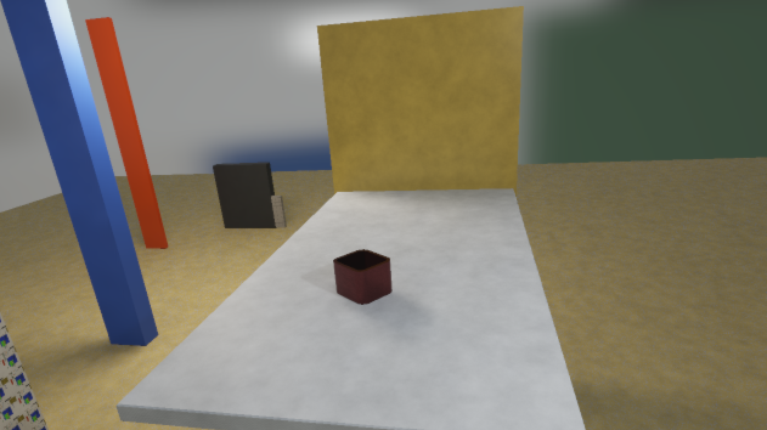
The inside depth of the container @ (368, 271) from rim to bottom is 5.9 cm.
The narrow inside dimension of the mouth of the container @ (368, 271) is 7.0 cm.
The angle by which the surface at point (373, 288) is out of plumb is 0°.
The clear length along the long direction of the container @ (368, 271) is 7.8 cm.
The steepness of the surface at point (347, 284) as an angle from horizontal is 90°.
